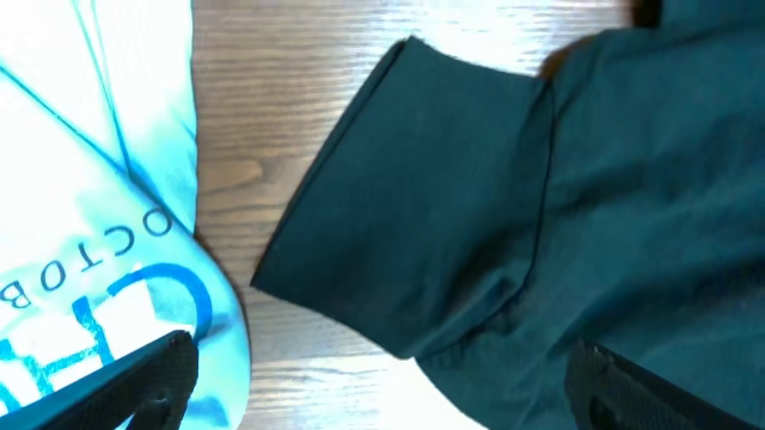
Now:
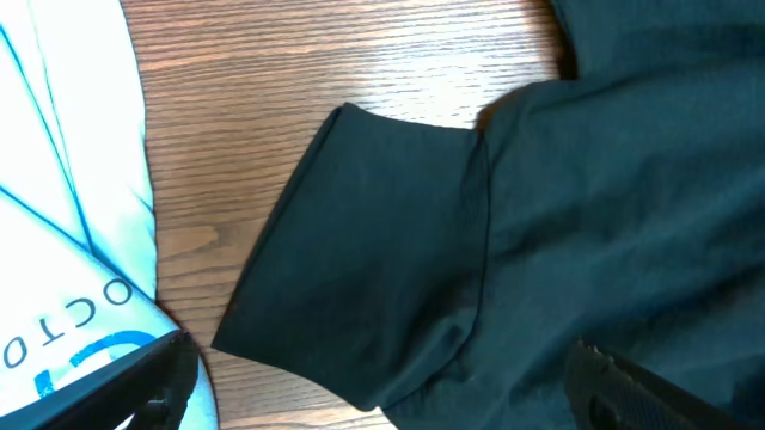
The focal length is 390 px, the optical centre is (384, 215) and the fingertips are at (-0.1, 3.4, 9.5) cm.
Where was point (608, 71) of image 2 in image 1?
[692, 20]
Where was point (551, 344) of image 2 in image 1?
[595, 304]
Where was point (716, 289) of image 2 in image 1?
out of view
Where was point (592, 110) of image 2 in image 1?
[676, 60]
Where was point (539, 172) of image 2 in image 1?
[607, 125]
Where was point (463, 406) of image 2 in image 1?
[504, 359]
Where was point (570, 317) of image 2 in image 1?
[617, 277]
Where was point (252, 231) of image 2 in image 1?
[298, 169]
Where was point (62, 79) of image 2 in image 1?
out of view
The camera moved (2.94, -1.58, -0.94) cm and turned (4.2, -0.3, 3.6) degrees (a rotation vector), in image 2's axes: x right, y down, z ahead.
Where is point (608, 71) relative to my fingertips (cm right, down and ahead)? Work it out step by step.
Same point in image 1: (692, 20)
Lens distortion: small
With the camera's turn undone = (692, 20) rotated by (-4.2, 0.3, -3.6) degrees = (673, 36)
Parallax in x = 673 - 608 = 65 px
Pixels from centre = 673 - 384 = 289 px
Depth = (focal length * move right - pixels from centre * move ahead) / parallax = (390 * 2.94 - 289 * (-0.94)) / 65 = (1146.6 - (-271.66)) / 65 = 1418.26 / 65 = 21.8 cm
Right of the camera: about 12.7 cm
Down from the camera: about -8.2 cm
Offset = (right, down, depth) - fingertips = (12.7, -8.2, 21.8) - (-0.1, 3.4, 9.5) = (12.8, -11.6, 12.3) cm
Is that point where the fingertips would close? no
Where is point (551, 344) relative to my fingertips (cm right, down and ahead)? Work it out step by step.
Same point in image 1: (595, 304)
Lens distortion: small
With the camera's turn undone = (595, 304) rotated by (-4.2, 0.3, -3.6) degrees = (608, 321)
Parallax in x = 608 - 551 = 57 px
Pixels from centre = 608 - 384 = 224 px
Depth = (focal length * move right - pixels from centre * move ahead) / parallax = (390 * 2.94 - 224 * (-0.94)) / 57 = (1146.6 - (-210.56)) / 57 = 1357.16 / 57 = 23.8 cm
Right of the camera: about 10.4 cm
Down from the camera: about 8.0 cm
Offset = (right, down, depth) - fingertips = (10.4, 8.0, 23.8) - (-0.1, 3.4, 9.5) = (10.5, 4.6, 14.3) cm
Is that point where the fingertips would close? no
